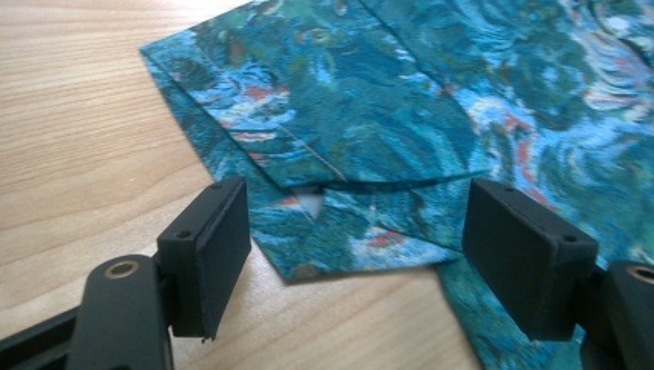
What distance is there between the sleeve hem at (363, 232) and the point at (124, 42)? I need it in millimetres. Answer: about 136 mm
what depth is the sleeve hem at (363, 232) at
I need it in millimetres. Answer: about 122 mm
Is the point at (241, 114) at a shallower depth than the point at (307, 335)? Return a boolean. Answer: false
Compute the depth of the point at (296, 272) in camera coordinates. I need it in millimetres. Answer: about 113 mm
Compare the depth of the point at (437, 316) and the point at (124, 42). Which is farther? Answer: the point at (124, 42)
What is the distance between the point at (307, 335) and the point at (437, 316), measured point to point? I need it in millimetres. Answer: about 45 mm
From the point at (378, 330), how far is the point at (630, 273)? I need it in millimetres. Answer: about 70 mm
